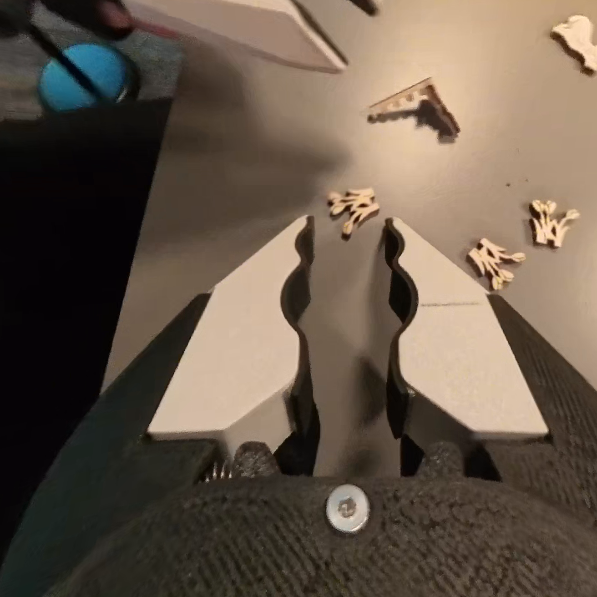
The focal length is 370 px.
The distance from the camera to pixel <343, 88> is 6.3 in.
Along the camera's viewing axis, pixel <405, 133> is 6.0 in out.
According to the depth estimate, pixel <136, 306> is 6.3 in from the camera.
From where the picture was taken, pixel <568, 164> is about 5.6 in away.
